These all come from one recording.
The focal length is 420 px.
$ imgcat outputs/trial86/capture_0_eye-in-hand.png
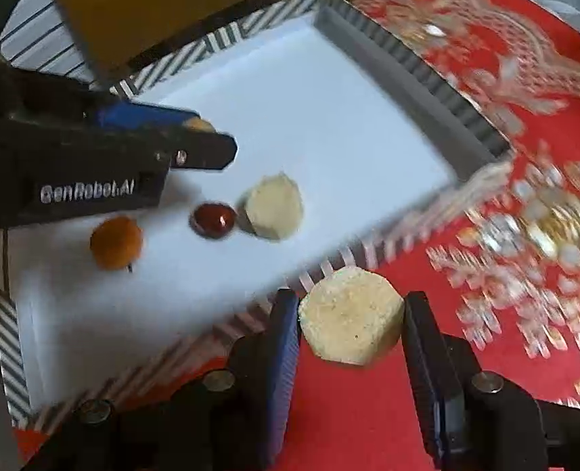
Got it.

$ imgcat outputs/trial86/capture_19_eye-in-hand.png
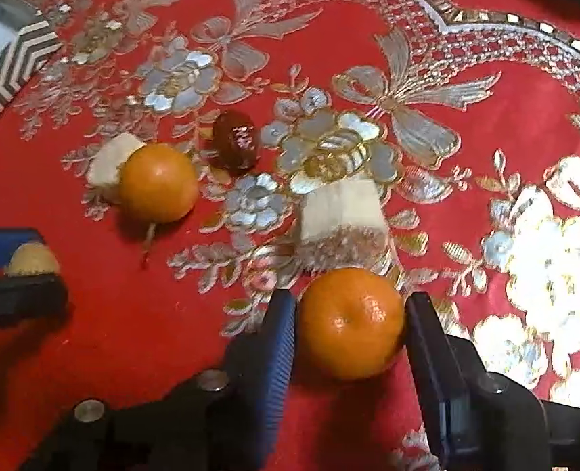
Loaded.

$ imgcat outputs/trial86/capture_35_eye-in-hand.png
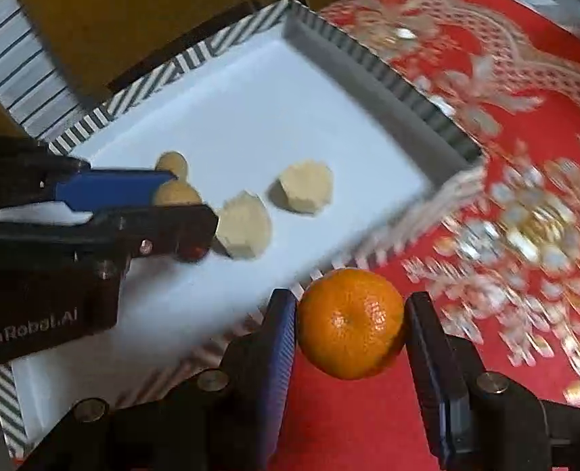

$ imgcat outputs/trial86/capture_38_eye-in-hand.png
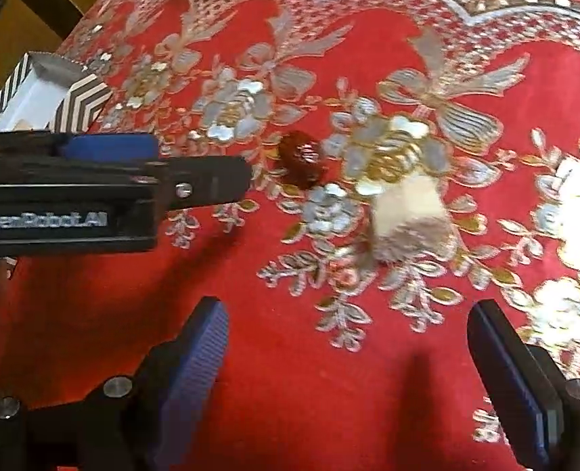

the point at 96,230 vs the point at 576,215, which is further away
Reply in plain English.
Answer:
The farther one is the point at 576,215.
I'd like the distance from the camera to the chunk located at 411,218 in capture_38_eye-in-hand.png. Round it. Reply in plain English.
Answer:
6 inches, roughly.
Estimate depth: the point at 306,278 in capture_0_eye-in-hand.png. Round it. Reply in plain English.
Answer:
8 inches.
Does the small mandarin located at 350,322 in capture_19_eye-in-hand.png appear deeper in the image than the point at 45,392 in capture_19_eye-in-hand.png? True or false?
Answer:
false
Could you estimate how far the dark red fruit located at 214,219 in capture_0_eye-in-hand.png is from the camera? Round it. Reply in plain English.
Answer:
About 10 inches from the camera.
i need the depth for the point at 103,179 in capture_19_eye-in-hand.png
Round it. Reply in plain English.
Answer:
7 inches or so.
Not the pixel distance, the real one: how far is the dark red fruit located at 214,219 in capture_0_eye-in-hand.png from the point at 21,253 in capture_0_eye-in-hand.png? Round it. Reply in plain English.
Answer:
It comes to 7 inches.
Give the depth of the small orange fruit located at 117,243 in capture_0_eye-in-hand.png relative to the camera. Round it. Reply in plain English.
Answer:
It's about 9 inches away.
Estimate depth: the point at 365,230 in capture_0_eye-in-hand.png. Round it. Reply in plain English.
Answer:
Somewhere near 9 inches.
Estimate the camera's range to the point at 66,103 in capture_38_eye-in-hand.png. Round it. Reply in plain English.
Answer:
I'd say 11 inches.
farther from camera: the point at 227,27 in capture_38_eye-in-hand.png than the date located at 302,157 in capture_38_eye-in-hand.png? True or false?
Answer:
true
